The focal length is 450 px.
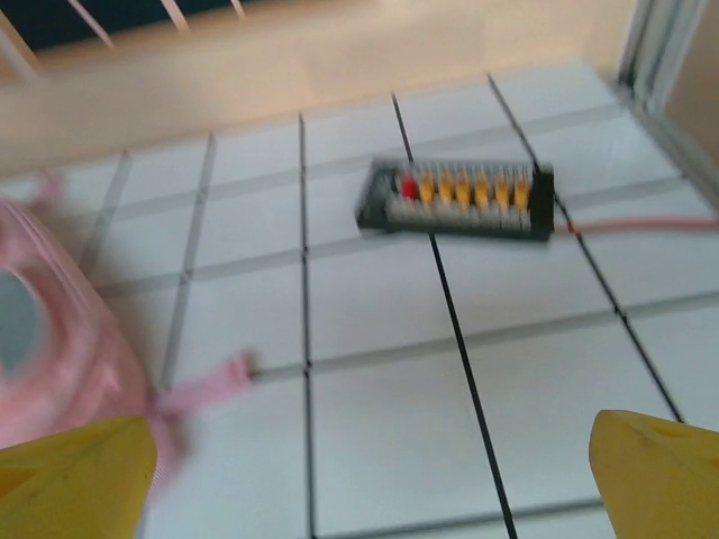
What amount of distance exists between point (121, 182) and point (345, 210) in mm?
254

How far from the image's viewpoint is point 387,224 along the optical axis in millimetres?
343

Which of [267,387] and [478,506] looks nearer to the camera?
[478,506]

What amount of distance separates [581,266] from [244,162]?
0.319m

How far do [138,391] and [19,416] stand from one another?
0.202 feet

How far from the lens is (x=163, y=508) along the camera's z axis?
24.9cm

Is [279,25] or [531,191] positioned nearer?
[531,191]

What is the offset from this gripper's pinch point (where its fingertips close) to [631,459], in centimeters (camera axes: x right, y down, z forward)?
(4.7, -0.1, -1.4)

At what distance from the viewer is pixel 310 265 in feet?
1.125

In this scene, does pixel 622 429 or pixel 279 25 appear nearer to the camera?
pixel 622 429

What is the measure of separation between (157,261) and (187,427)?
6.26 inches

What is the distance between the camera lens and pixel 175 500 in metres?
0.251

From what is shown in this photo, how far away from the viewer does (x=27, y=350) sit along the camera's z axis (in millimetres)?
261

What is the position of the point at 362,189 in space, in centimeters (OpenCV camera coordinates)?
(0.3, -7.4, 38.7)

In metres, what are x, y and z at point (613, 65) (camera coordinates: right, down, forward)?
(0.264, -0.216, 0.454)

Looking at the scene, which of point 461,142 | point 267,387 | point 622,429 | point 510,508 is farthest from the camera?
point 461,142

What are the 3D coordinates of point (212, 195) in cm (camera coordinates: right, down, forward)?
(-13.8, -7.4, 41.7)

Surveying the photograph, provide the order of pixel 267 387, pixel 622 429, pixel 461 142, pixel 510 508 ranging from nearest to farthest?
pixel 622 429 → pixel 510 508 → pixel 267 387 → pixel 461 142

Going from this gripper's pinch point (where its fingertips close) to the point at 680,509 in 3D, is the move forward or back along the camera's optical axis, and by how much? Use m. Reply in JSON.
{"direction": "back", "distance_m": 0.025}

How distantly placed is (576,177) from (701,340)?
0.152 meters

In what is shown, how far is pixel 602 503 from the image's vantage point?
21.5 centimetres

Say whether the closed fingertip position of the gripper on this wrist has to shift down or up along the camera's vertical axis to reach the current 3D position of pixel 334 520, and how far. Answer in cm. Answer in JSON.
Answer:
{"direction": "down", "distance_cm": 9.4}

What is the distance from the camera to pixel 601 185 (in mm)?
341

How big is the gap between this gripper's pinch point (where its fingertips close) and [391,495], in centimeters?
16.4

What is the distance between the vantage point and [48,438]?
0.080 metres

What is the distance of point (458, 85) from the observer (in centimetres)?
45.8

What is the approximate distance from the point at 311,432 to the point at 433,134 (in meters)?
0.291
